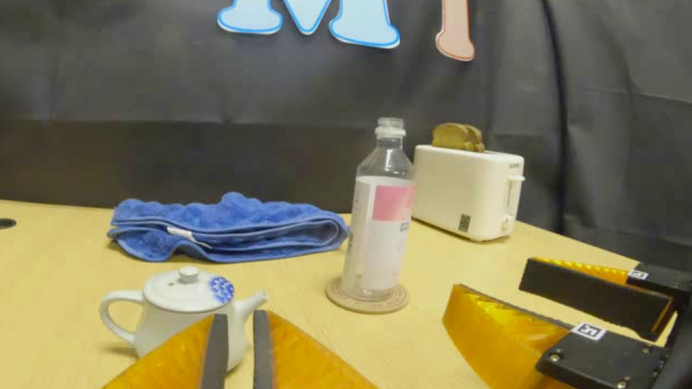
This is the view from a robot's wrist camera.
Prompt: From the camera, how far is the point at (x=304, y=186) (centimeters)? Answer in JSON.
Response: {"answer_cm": 66.6}

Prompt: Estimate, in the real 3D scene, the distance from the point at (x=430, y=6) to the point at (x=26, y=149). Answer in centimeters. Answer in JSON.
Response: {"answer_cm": 90.1}

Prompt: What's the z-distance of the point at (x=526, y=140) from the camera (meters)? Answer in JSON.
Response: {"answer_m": 0.822}

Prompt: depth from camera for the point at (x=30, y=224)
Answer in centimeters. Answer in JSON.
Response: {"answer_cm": 40.3}

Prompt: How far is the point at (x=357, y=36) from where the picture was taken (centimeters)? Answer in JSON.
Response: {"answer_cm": 63.0}

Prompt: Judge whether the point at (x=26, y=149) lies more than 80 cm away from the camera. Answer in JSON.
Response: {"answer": false}

